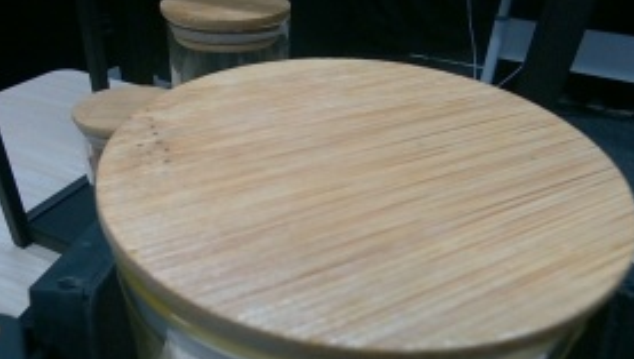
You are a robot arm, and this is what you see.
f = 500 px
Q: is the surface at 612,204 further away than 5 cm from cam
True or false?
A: True.
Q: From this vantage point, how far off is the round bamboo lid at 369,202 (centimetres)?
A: Roughly 6.3 cm.
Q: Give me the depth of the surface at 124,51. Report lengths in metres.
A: Roughly 1.636 m.
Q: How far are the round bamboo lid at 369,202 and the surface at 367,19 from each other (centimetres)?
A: Roughly 232.8 cm.
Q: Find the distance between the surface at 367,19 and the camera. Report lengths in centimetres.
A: Roughly 226.7 cm.
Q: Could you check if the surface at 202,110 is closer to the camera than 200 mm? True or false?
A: True.
